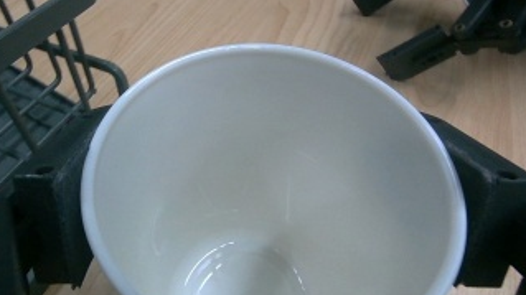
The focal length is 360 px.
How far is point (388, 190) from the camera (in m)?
0.08
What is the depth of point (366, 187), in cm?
8.9
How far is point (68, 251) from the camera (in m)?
0.07
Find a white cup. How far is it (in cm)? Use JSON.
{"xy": [276, 183], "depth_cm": 11.1}
